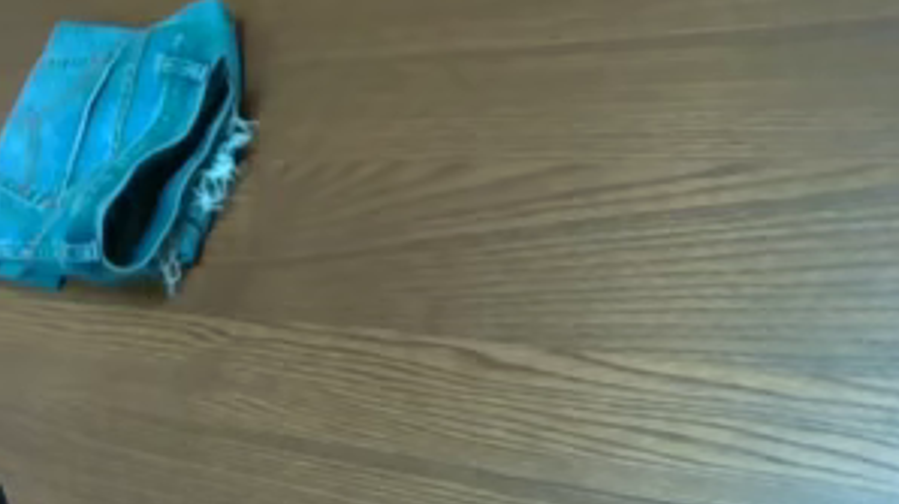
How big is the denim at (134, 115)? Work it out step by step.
Physical size ≈ 23.1 cm
Opposite edges: (60, 286), (181, 10)
Apparent size = √((181 - 60)² + (286 - 10)²) = 301 px
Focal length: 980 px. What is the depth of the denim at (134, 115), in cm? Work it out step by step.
Distance = focal length · physical size / apparent size = 980 · 23.1 / 301 = 75.2 cm
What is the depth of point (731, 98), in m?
0.58
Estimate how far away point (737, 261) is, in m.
0.54
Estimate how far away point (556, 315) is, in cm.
56.5
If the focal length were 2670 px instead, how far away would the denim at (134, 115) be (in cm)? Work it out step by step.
Distance = focal length · physical size / apparent size = 2670 · 23.1 / 301 = 204.9 cm
